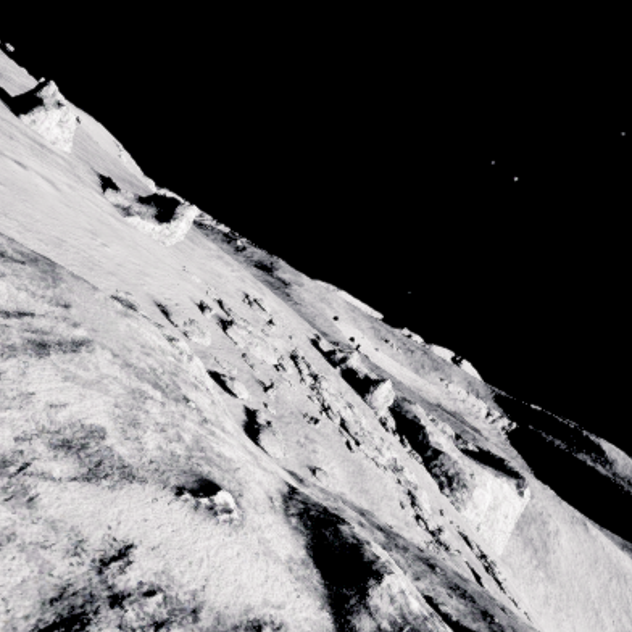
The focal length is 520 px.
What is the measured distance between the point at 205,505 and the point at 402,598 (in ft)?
10.7

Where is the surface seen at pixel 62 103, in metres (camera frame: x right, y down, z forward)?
(-11.61, -9.79, 23.82)

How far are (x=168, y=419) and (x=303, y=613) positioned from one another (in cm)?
346

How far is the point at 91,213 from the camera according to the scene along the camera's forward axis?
1925 centimetres

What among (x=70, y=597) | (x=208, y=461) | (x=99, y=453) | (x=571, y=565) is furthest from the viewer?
(x=571, y=565)

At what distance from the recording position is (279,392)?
20.6 m

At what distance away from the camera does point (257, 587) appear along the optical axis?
597 cm

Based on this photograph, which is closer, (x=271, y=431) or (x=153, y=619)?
(x=153, y=619)

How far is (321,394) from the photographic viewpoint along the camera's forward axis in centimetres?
2622

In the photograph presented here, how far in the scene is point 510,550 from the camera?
5931 cm

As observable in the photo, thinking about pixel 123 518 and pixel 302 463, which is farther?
pixel 302 463

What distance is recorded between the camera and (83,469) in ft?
19.6

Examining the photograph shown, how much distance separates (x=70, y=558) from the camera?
4.85m

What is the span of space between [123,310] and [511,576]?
5232cm

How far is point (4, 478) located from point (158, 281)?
14.6 m

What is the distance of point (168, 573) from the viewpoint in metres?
5.33

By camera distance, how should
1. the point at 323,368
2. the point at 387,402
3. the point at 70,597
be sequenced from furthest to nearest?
the point at 387,402, the point at 323,368, the point at 70,597

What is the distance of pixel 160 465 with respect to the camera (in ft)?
22.7

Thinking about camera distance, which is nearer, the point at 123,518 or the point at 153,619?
the point at 153,619

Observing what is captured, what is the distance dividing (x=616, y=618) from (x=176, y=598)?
82.3 meters

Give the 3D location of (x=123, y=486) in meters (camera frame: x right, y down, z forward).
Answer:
(-2.17, 1.92, 6.10)

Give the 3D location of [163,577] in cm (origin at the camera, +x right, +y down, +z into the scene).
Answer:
(-146, 252, 523)

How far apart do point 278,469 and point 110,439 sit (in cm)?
549
